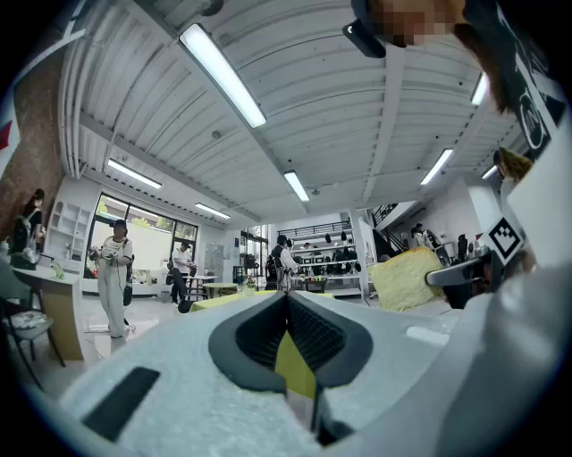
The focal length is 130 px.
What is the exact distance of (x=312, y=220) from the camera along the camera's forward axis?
6179 millimetres

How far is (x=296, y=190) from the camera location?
272.4 centimetres

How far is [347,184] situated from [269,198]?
2083 mm

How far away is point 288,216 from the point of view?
4.761m

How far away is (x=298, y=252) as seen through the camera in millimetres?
3825

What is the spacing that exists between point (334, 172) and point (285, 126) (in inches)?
59.93

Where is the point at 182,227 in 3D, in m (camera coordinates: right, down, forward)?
(-3.662, 0.070, 4.188)

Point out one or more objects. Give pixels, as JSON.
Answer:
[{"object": "bread", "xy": [407, 278]}]

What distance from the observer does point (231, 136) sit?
1.774 m

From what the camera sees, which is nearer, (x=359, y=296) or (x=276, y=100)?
(x=276, y=100)

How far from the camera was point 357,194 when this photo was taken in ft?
11.847

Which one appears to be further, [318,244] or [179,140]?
[318,244]

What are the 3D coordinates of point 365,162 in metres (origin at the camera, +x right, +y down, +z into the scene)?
(1.676, -1.285, 2.373)

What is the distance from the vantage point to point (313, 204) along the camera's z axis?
4238mm

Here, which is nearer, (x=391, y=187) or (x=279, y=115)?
(x=279, y=115)

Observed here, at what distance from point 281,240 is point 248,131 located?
5.697ft

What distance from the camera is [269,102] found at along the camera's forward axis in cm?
133.3

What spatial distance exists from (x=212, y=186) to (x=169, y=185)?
1158mm
